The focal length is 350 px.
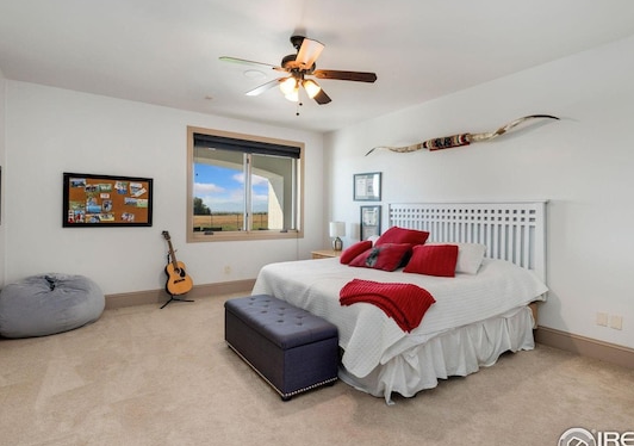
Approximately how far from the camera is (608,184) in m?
2.80

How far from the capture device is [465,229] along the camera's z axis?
3.81 metres

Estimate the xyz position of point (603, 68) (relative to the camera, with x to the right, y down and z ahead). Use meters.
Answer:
(2.31, -1.24, 2.85)

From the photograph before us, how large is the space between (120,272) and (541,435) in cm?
448

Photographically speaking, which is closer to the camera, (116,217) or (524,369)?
(524,369)

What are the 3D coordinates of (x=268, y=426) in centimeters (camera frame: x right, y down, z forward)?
(-26, 112, 192)

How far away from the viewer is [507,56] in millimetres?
3059

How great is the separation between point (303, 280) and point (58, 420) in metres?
1.75

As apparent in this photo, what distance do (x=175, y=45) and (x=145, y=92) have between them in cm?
139

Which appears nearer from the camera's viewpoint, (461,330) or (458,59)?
(461,330)

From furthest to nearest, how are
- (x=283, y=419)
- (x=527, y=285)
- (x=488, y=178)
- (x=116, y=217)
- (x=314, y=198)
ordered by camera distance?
(x=314, y=198), (x=116, y=217), (x=488, y=178), (x=527, y=285), (x=283, y=419)

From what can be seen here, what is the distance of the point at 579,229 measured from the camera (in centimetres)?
296

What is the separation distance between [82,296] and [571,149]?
4.84m

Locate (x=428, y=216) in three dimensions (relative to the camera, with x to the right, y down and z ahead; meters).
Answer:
(1.33, -0.07, 4.20)

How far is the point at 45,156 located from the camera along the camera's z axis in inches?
157

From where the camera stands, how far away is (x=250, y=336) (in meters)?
2.60

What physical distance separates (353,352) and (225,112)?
3832mm

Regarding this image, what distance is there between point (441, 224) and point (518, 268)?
104cm

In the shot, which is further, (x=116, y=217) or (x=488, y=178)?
(x=116, y=217)

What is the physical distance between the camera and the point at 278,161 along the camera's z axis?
5.86m

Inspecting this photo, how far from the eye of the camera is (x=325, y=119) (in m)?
5.15

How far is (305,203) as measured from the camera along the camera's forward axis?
591 cm

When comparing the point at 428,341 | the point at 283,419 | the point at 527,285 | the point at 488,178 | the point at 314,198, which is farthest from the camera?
the point at 314,198
